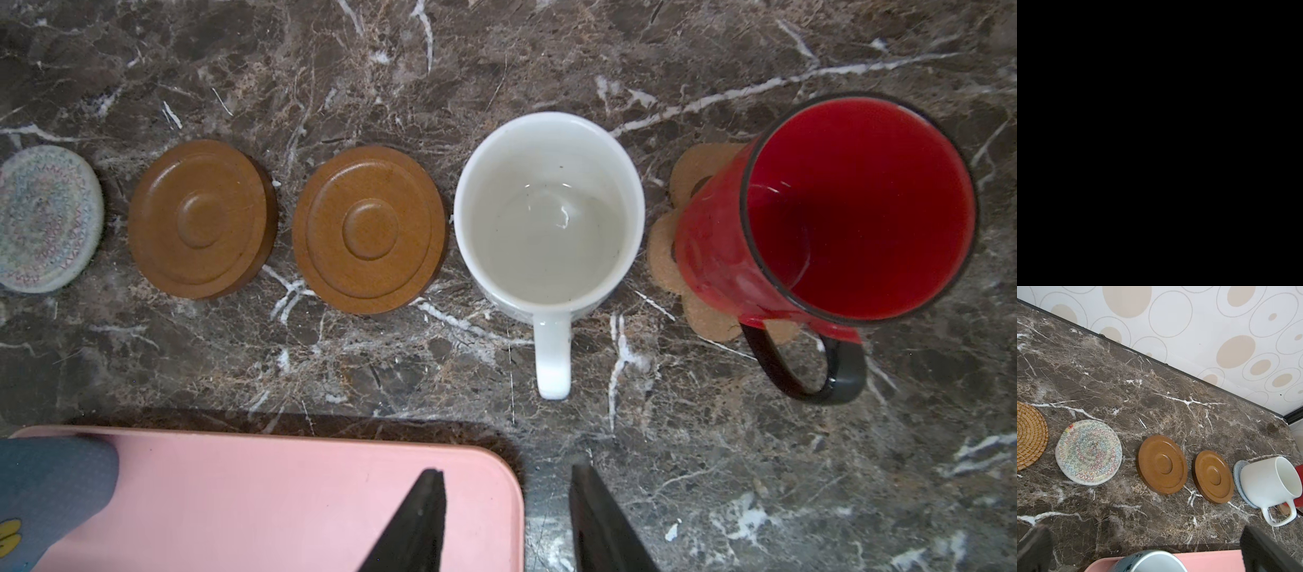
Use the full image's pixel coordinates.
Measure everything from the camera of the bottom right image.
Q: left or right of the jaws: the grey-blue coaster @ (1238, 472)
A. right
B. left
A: A
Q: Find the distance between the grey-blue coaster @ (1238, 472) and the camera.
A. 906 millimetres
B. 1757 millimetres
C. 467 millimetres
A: C
